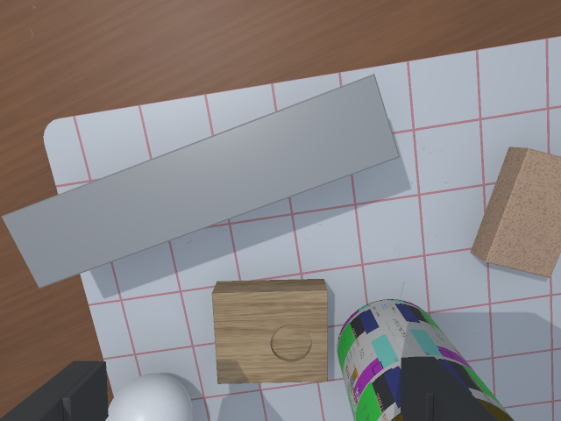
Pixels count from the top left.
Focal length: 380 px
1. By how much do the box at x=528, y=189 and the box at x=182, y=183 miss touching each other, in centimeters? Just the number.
8.6
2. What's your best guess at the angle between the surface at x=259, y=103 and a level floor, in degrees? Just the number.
0
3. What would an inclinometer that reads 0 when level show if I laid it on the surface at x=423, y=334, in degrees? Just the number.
90
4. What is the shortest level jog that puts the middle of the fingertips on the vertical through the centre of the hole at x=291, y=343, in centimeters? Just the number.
5.4
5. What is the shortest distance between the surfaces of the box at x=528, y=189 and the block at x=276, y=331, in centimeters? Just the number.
10.3
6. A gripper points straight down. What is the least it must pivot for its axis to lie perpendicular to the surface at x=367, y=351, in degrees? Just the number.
90
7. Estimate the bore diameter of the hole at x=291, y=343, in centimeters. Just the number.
2.8
